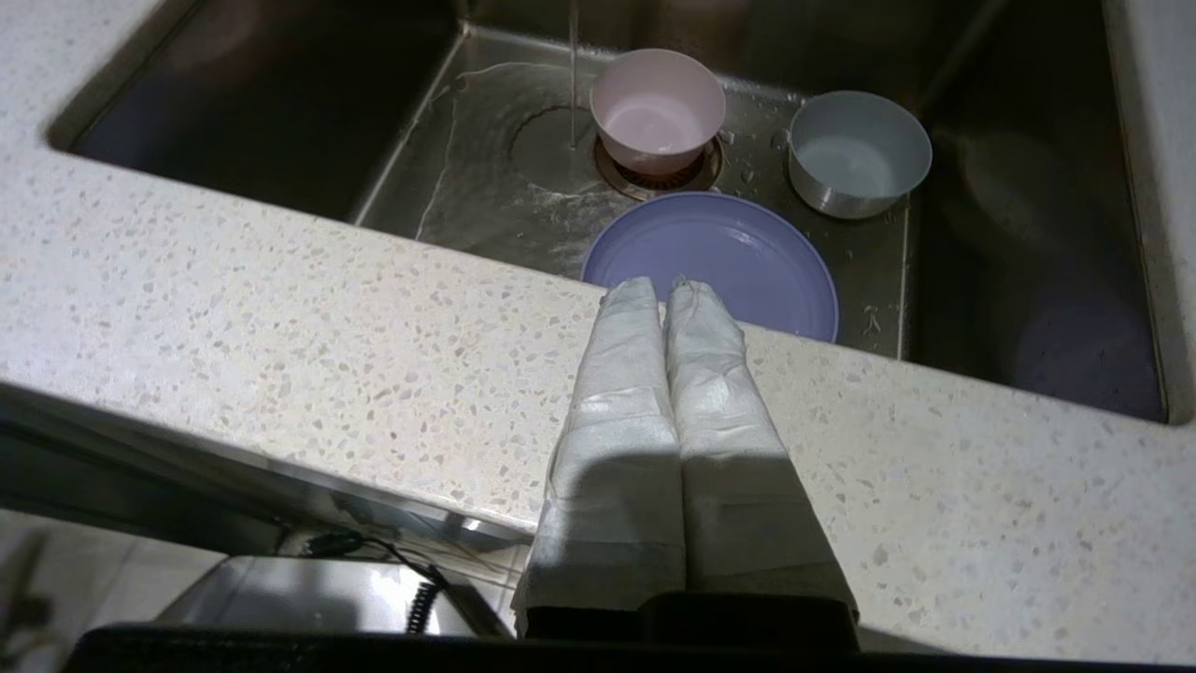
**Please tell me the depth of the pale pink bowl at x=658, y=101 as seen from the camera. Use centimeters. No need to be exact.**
58

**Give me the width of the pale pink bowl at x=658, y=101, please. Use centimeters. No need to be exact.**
12

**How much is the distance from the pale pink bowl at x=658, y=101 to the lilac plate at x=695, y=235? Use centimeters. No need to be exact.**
16

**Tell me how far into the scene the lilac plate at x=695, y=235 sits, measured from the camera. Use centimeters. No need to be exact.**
51

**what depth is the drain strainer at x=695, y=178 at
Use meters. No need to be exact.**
0.57

